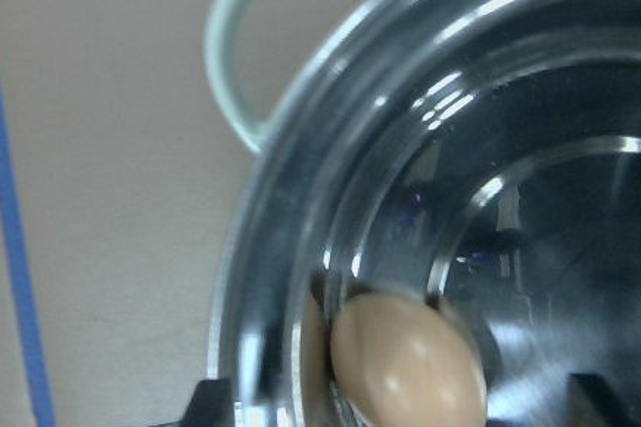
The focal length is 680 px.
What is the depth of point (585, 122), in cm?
24.2
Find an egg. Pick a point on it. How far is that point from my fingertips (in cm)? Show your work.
Where the fingertips would meet: at (395, 407), depth ≈ 16.0 cm
Egg: at (408, 373), depth ≈ 21.8 cm
Ahead = object depth - fingertip depth = 21.8 - 16.0 = 5.8 cm
Right of the fingertips ≈ 0.9 cm
Down from the fingertips ≈ 1.0 cm
Distance = sqrt(ahead^2 + right^2 + down^2) = sqrt(5.8^2 + 0.9^2 + 1.0^2) = 6.0 cm
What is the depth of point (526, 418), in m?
0.250
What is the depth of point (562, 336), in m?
0.251
